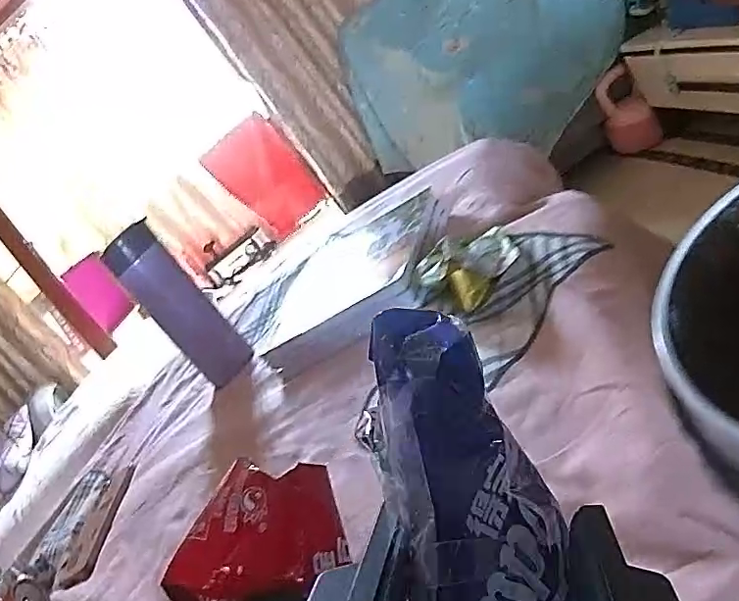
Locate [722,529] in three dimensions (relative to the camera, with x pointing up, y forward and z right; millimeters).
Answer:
(-72, 157, 109)

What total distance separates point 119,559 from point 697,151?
5.022ft

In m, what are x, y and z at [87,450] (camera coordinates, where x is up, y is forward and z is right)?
(-0.402, 1.591, -0.835)

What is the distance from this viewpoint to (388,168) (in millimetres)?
2428

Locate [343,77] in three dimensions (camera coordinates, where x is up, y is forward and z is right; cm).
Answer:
(91.2, 238.7, -13.4)

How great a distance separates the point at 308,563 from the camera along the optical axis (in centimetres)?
16.5

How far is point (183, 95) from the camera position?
3.40 meters

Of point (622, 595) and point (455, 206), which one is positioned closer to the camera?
point (622, 595)

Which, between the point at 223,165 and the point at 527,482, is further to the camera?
the point at 223,165

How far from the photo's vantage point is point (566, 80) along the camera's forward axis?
152.0 centimetres

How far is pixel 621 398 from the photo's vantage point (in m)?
0.23

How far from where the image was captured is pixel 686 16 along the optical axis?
1209mm

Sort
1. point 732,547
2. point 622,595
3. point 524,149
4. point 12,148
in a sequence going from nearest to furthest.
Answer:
point 622,595 < point 732,547 < point 524,149 < point 12,148

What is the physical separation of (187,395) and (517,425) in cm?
52.5

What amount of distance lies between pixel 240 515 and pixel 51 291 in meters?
2.84

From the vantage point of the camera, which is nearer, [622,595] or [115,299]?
[622,595]

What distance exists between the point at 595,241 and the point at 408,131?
1.82m

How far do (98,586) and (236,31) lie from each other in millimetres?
2246

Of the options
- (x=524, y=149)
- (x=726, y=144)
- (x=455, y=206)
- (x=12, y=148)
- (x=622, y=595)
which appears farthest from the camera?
(x=12, y=148)

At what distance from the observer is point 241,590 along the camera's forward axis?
15.5 centimetres

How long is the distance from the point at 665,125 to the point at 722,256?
1.51 m

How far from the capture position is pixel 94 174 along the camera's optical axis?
3.49 meters

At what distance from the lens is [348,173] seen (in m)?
2.50
